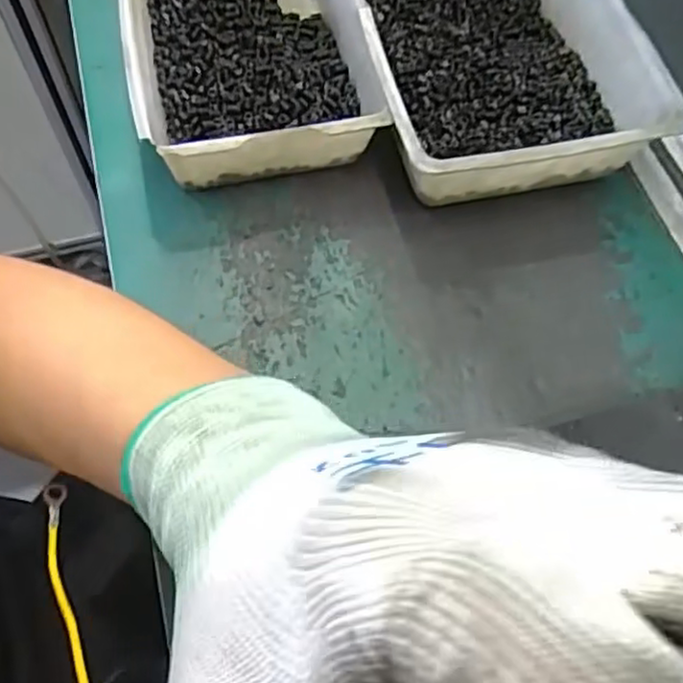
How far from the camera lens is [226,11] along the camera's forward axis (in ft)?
1.413

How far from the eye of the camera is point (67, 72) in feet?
2.562

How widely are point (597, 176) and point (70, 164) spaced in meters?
0.675

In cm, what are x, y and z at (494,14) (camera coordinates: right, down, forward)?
(9.0, -20.4, 43.4)

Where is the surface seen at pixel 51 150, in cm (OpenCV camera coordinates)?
(-37.3, -24.6, 80.8)

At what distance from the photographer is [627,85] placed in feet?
1.277

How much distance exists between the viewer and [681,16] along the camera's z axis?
18.70 inches

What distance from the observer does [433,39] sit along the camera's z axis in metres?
0.412

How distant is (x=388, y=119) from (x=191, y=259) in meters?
0.132

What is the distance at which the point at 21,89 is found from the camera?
2.454ft

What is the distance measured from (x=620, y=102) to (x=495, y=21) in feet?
0.315

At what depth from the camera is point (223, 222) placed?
0.389 metres

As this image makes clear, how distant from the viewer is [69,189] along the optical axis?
2.771 feet

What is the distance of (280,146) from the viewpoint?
365 millimetres

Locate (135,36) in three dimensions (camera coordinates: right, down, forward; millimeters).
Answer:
(-127, -186, 391)
